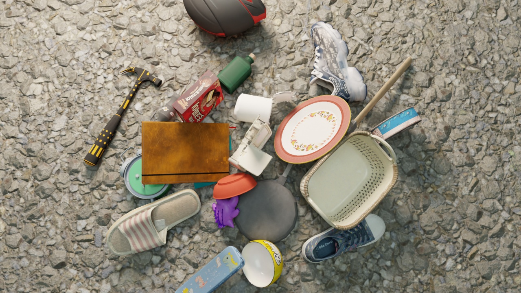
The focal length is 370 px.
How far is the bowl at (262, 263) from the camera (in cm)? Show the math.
Edge pixels: (261, 239), (261, 287)
Actual size ~ 12.4 cm
Size in the image = 287 - 239 = 48 px
Distance from the camera = focal length * actual size / size in the image = 370 * 12.4 / 48 = 95.6 cm
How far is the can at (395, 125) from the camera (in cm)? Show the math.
Edge pixels: (373, 134), (416, 112)
Actual size ~ 13.3 cm
Size in the image = sqrt((416 - 373)**2 + (134 - 112)**2) = 48 px
Distance from the camera = focal length * actual size / size in the image = 370 * 13.3 / 48 = 102.5 cm
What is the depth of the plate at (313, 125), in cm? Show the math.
Edge pixels: (343, 99), (282, 160)
Actual size ~ 23.3 cm
Size in the image = sqrt((343 - 282)**2 + (160 - 99)**2) = 86 px
Distance from the camera = focal length * actual size / size in the image = 370 * 23.3 / 86 = 100.2 cm
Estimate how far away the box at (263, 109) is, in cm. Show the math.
Edge pixels: (235, 104), (292, 102)
Actual size ~ 16.3 cm
Size in the image = sqrt((292 - 235)**2 + (104 - 102)**2) = 57 px
Distance from the camera = focal length * actual size / size in the image = 370 * 16.3 / 57 = 105.8 cm
